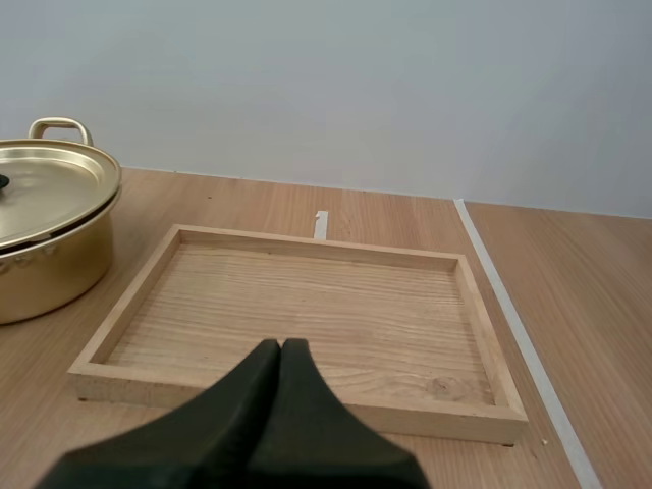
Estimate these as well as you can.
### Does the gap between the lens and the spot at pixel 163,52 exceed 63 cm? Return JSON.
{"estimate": false}

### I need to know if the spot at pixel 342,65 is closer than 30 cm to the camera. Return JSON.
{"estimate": false}

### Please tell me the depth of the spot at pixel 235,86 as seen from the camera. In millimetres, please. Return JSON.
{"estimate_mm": 421}

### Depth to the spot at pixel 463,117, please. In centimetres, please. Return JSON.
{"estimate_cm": 42.9}

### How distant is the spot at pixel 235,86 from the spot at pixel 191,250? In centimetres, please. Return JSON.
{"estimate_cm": 19.3}

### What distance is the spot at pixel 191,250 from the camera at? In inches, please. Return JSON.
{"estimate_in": 13.6}

